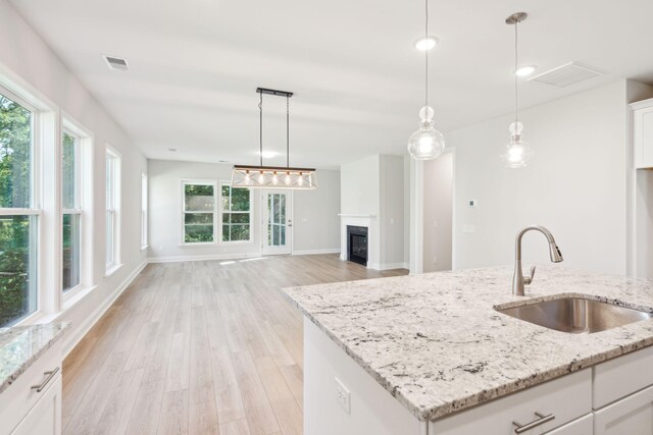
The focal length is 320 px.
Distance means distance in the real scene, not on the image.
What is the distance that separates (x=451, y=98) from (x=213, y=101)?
278cm

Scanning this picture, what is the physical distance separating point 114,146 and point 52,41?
2.45m

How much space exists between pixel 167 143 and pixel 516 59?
5723 millimetres

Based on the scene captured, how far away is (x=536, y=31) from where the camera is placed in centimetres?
233

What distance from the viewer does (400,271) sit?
7.00 metres

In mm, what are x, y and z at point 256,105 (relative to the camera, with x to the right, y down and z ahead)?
(-858, -1377, 3932)

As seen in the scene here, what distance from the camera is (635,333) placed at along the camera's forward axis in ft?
3.85

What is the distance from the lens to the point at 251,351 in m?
3.02

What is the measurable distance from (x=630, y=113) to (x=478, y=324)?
11.2 ft

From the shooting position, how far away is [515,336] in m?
1.13

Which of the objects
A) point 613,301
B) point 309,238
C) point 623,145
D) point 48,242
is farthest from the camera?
point 309,238

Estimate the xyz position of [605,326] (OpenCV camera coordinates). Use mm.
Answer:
(1463, 572, 1680)

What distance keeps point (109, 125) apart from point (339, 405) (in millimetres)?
4854

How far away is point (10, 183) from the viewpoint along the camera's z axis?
2.29 meters

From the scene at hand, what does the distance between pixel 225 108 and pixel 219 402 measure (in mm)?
3265

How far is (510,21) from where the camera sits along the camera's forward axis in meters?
2.22

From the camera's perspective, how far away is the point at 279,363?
2.81m

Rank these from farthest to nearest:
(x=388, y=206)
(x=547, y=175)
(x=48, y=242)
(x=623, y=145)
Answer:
(x=388, y=206) → (x=547, y=175) → (x=623, y=145) → (x=48, y=242)

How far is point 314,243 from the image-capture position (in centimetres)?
982

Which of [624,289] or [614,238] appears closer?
[624,289]

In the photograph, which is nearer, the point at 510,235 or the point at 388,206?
the point at 510,235

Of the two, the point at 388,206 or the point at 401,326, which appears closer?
the point at 401,326

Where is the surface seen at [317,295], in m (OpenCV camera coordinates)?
(-0.05, 0.41, 1.67)
